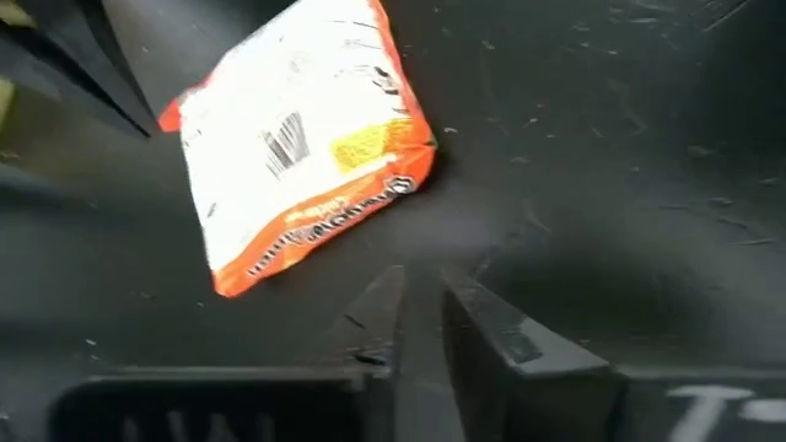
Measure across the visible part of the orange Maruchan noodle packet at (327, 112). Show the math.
Real size ≈ 11.5 cm
Opposite edges: (193, 196), (401, 67)
Size in pixels = √((401 − 193)² + (196 − 67)²) = 245 px
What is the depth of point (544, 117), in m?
0.16
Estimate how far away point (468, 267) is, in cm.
17.0
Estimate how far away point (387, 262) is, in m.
0.18
